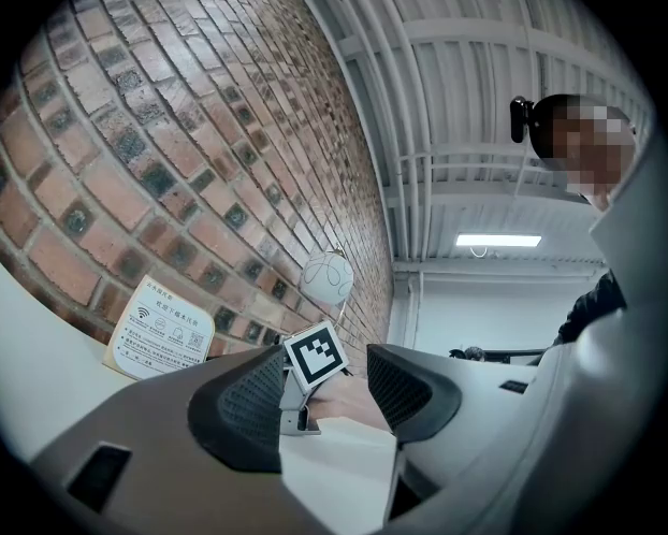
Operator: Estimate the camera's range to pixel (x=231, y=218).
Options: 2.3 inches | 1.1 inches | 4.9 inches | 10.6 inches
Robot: 10.6 inches
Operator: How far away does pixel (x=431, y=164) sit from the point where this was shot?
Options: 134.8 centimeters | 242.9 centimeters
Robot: 134.8 centimeters
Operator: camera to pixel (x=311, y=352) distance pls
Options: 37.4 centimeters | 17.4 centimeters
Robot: 17.4 centimeters
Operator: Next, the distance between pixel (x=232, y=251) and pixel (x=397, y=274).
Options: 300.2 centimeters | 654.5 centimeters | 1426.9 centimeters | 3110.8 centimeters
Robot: 300.2 centimeters
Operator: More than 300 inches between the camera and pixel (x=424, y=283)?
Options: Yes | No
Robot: No
